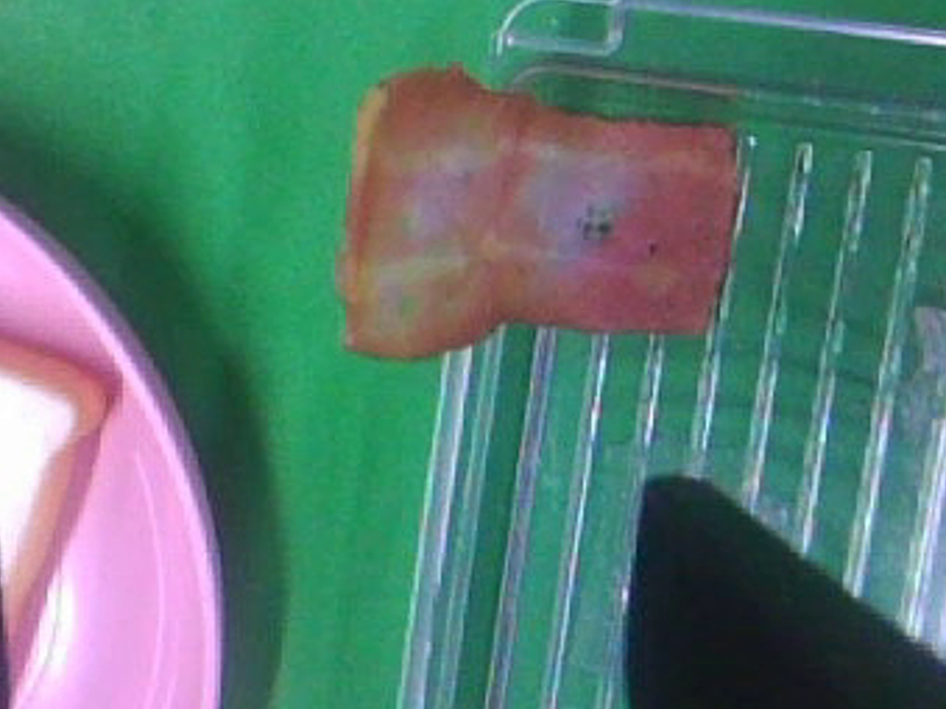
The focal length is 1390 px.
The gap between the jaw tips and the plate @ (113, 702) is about 203 mm.
